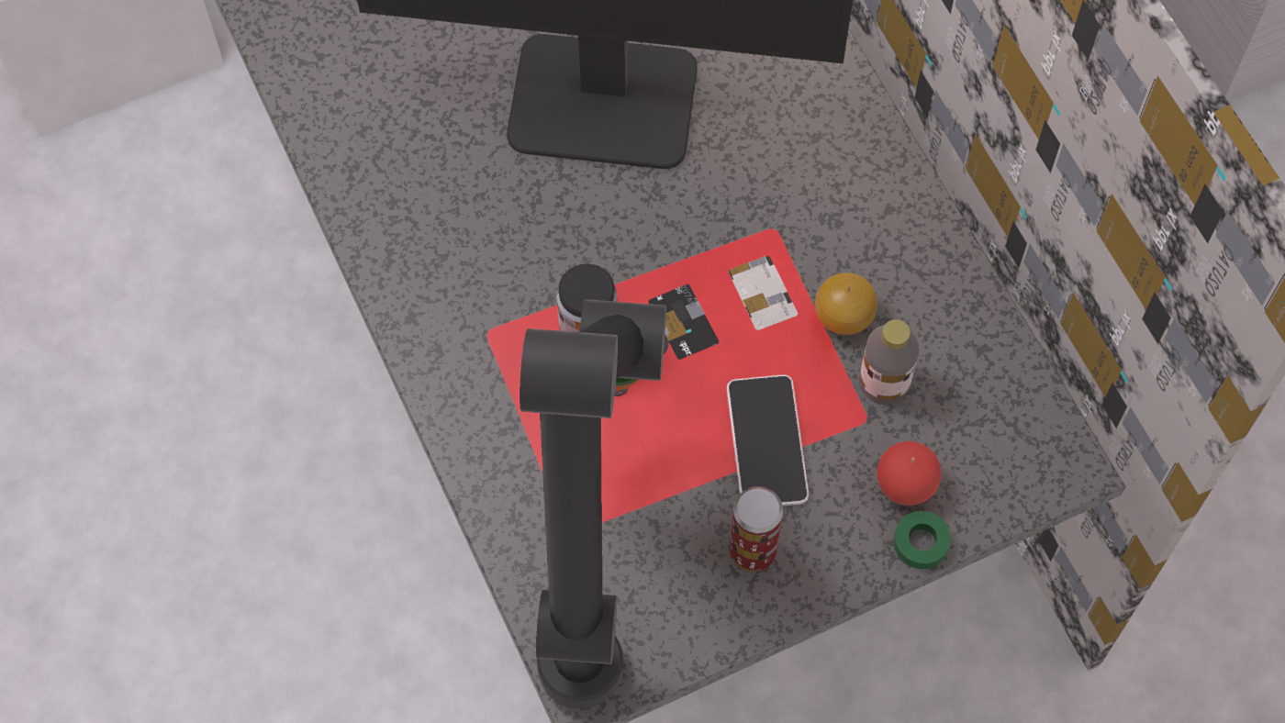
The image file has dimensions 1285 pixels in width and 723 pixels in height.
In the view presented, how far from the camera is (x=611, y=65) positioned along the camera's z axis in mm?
2658

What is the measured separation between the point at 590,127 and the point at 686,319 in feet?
0.923

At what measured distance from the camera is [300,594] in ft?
11.109

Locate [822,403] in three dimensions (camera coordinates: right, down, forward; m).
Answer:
(0.208, 0.048, 2.558)

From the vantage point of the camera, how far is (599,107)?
8.900ft

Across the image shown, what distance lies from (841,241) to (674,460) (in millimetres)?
346

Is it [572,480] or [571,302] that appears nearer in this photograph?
[572,480]

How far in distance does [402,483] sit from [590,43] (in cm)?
106.3

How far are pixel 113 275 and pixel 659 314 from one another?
1778mm

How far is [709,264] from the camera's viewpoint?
2.633 metres

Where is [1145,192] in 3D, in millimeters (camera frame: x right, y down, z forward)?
(559, -188, 2462)

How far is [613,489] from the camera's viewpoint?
98.97 inches

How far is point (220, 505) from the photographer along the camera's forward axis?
11.309 feet

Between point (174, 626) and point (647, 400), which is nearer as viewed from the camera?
point (647, 400)

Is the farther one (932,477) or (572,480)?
(932,477)

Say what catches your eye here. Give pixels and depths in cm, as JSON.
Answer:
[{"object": "card", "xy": [763, 293], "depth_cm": 261.6}]

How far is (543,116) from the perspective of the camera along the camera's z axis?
270.7 centimetres

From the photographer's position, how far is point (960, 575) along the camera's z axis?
3.396 meters
